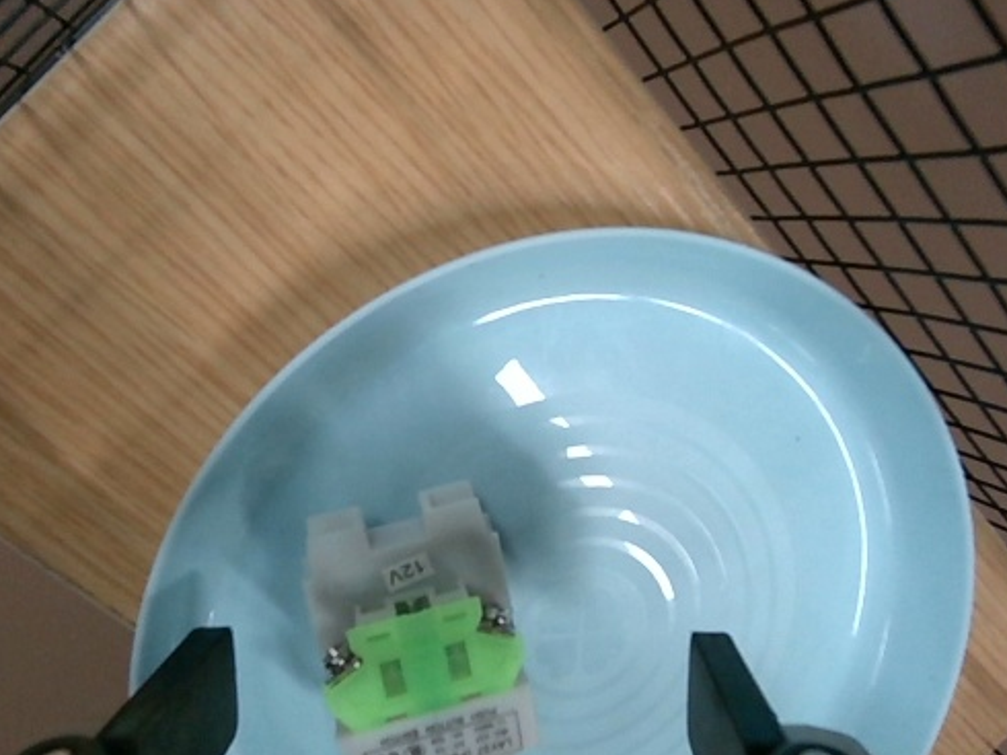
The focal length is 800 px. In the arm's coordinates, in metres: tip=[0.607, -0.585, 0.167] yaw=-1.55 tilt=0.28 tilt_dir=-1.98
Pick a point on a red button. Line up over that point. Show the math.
Red button: at (420, 679)
Going straight down, the gripper lands at: (462, 678)
Offset right in the image ~ -0.011 m
Offset up in the image ~ 0.011 m
Image right, in the arm's axes = (cos(yaw), sin(yaw)) = (cos(-1.55), sin(-1.55)) = (0.021, -1.000)
Image up, in the arm's axes = (-sin(yaw), cos(yaw)) = (1.000, 0.021)
Move = offset right * image right + offset up * image up = -0.011 * (0.021, -1.000) + 0.011 * (1.000, 0.021) = (0.011, 0.011) m
New position = tip + move = (0.607, -0.585) + (0.011, 0.011) = (0.618, -0.574) m
Distance to move = sqrt(0.011**2 + 0.011**2) = 0.016 m
Lined up already (within 0.02 m)? 0.016 < 0.02, so yes
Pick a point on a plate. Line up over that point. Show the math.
Plate: at (775, 490)
Going straight down, the gripper lands at: (462, 678)
Offset right in the image ~ 0.078 m
Offset up in the image ~ 0.029 m
Image right, in the arm's axes = (cos(yaw), sin(yaw)) = (cos(-1.55), sin(-1.55)) = (0.021, -1.000)
Image up, in the arm's axes = (-sin(yaw), cos(yaw)) = (1.000, 0.021)
Move = offset right * image right + offset up * image up = 0.078 * (0.021, -1.000) + 0.029 * (1.000, 0.021) = (0.031, -0.077) m
New position = tip + move = (0.607, -0.585) + (0.031, -0.077) = (0.638, -0.662) m
Distance to move = sqrt(0.031**2 + (-0.077)**2) = 0.083 m
Lined up already (within 0.02 m)? 0.083 >= 0.02, so no
